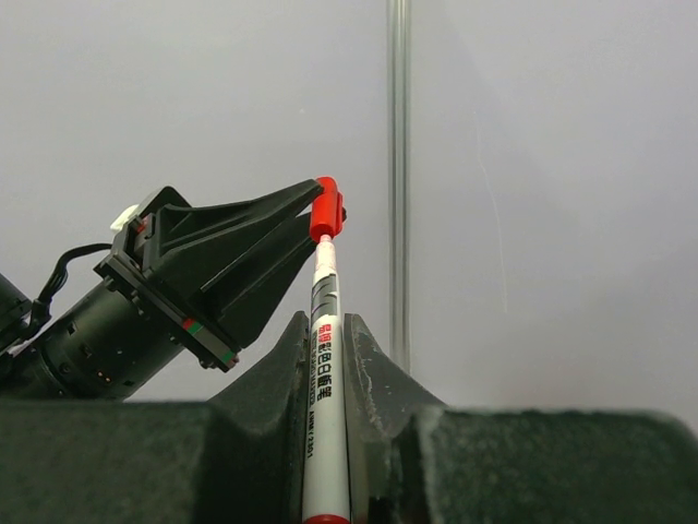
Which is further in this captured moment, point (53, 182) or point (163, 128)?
point (163, 128)

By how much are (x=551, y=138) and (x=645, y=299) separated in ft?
0.878

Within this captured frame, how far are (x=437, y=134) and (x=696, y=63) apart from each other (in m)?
0.386

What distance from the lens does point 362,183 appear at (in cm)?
88.1

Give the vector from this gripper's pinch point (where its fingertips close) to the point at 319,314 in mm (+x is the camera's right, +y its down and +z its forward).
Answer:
(-3, -4, -7)

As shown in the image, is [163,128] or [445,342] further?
[445,342]

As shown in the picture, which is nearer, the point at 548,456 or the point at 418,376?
the point at 548,456

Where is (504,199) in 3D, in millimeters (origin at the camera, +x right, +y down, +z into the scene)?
(258, -104, 795)

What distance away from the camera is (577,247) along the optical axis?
719 millimetres

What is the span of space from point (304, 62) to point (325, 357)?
0.744 metres

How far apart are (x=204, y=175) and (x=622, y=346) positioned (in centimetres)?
65.9

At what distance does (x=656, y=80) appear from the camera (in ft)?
2.025

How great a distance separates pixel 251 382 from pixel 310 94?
0.762m

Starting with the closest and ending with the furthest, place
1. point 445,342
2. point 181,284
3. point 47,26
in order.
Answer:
point 181,284 → point 47,26 → point 445,342

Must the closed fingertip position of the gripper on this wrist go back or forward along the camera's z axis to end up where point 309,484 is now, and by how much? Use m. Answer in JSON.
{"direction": "back", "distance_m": 0.063}

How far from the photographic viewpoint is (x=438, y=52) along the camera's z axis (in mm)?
844

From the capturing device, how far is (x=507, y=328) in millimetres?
829

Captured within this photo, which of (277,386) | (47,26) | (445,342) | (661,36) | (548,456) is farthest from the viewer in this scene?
(445,342)

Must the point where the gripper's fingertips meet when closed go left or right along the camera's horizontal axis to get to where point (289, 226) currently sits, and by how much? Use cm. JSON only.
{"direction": "left", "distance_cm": 2.1}

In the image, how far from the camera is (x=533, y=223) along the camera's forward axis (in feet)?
2.503

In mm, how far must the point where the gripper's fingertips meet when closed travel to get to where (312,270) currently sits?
689

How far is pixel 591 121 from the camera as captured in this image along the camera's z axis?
2.227 ft

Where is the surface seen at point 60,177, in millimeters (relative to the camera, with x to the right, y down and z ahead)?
(-370, -108, 588)

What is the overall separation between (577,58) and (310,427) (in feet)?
2.443

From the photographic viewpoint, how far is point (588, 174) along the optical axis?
69.2 centimetres

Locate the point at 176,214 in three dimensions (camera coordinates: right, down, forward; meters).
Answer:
(-0.094, -0.026, 0.252)

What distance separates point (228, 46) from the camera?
69.4 cm
